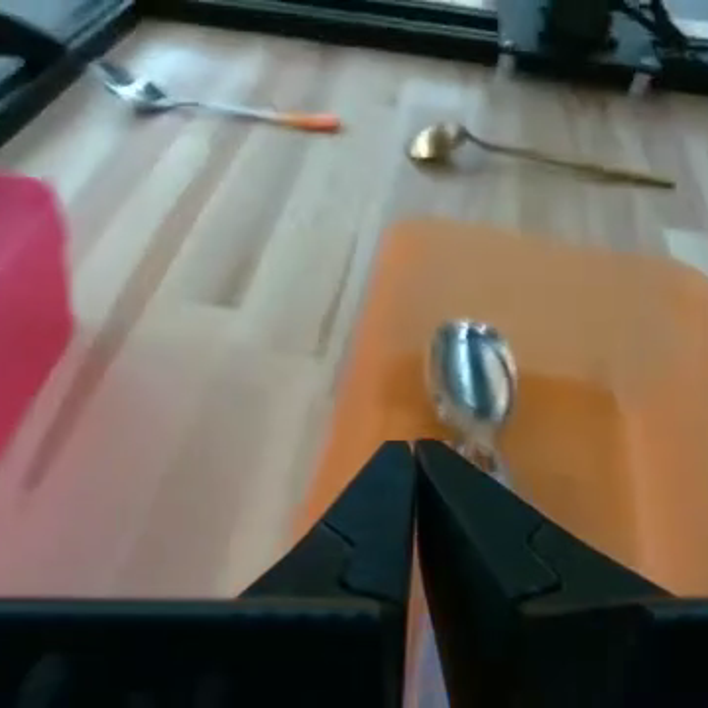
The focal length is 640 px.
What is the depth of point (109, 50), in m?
0.495
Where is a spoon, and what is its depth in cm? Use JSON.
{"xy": [472, 374], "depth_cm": 26.4}
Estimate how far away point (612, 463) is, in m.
0.261
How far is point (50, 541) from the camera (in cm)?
22.4
